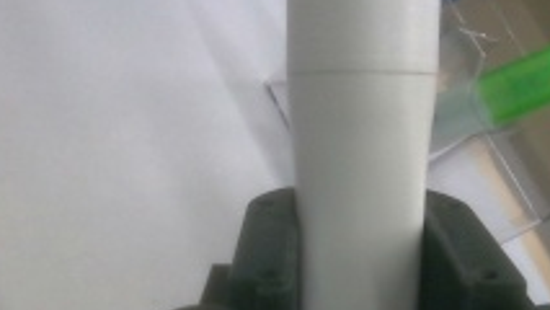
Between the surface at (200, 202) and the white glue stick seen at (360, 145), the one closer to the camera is the white glue stick seen at (360, 145).
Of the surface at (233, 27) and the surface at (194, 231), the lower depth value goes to the surface at (194, 231).
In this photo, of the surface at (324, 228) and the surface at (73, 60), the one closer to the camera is the surface at (324, 228).
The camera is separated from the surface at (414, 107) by 7.9cm.
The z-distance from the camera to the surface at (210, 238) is 21.4cm.
